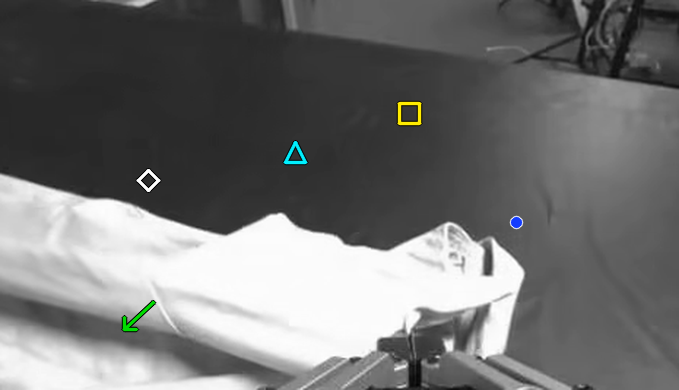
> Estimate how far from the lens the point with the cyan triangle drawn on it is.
0.424 metres
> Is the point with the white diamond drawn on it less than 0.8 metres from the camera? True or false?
true
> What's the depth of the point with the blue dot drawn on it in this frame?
0.337 metres
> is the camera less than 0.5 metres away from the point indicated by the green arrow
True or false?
true
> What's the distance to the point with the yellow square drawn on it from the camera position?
0.466 metres
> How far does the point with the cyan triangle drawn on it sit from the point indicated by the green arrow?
0.203 metres
